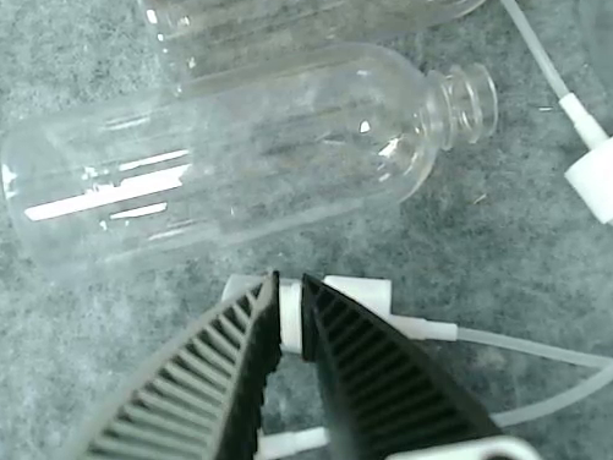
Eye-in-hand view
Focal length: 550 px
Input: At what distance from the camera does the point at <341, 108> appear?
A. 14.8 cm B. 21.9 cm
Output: A
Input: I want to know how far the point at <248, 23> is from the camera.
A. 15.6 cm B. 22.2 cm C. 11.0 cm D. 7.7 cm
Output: A
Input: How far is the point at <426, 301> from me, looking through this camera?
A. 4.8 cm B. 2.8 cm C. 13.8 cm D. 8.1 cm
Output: C
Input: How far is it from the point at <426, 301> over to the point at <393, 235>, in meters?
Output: 0.019 m.
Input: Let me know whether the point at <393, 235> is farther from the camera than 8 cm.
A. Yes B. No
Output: A
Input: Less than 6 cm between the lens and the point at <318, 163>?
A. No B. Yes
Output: A
